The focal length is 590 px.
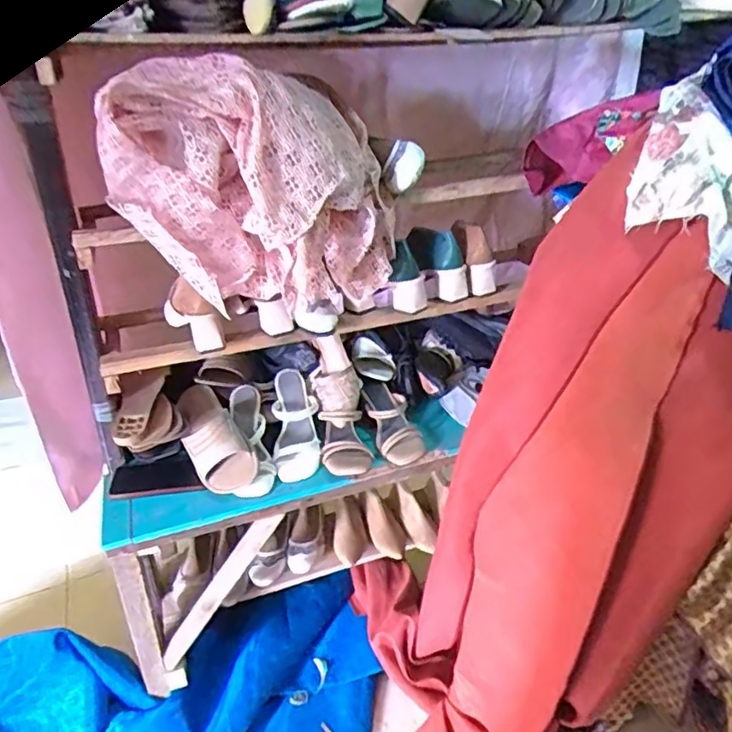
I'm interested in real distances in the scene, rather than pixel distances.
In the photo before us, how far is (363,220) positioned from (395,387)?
1.295 feet

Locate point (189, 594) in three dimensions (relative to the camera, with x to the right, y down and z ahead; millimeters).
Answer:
(-371, 481, 1241)

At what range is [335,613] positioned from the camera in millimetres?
1408

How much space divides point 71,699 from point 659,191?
4.390ft

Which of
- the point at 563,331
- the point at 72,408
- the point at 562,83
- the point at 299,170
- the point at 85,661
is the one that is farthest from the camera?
the point at 562,83

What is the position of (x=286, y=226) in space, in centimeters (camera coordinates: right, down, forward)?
(-10.6, -18.5, 78.2)

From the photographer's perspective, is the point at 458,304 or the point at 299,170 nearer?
the point at 299,170

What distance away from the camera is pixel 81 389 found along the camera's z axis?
101.1 centimetres

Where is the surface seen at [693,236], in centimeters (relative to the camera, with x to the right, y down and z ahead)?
(43.8, -17.3, 78.7)

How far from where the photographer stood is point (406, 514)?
144.0 centimetres

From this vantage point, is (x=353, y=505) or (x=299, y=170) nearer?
(x=299, y=170)

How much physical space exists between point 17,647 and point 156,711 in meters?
0.298

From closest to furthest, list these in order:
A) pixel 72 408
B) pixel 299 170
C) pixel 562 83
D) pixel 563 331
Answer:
pixel 299 170
pixel 563 331
pixel 72 408
pixel 562 83

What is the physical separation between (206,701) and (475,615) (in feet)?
1.937

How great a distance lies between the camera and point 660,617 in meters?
0.907

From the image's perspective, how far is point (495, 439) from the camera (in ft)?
3.351

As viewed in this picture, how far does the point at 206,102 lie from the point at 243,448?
546 millimetres

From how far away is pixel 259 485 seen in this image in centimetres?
102.7

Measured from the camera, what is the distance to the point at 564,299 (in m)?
0.891

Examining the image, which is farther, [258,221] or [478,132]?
[478,132]

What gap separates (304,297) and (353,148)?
0.241 meters

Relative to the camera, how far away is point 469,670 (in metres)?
1.203

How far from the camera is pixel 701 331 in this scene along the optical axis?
807mm
